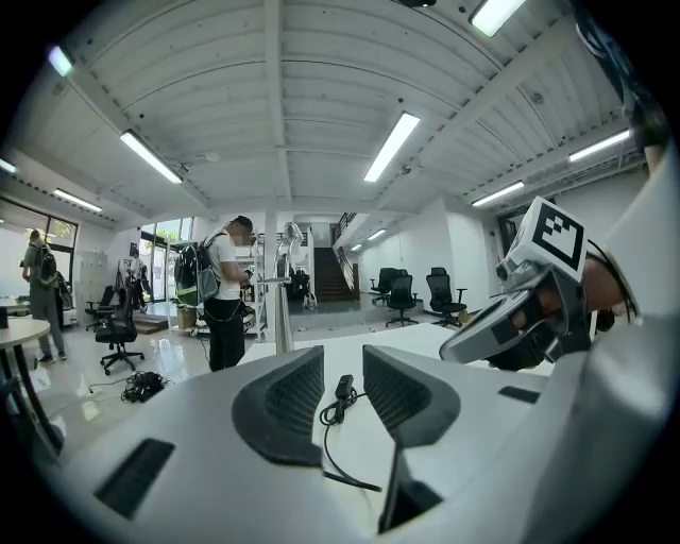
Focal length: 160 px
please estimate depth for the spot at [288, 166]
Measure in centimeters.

218.2

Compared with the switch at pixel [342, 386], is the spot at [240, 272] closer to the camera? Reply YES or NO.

NO

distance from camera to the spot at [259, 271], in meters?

2.905

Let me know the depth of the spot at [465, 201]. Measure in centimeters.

304.7

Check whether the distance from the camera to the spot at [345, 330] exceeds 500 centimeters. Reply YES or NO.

NO

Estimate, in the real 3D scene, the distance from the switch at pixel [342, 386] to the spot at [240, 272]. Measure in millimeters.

1078

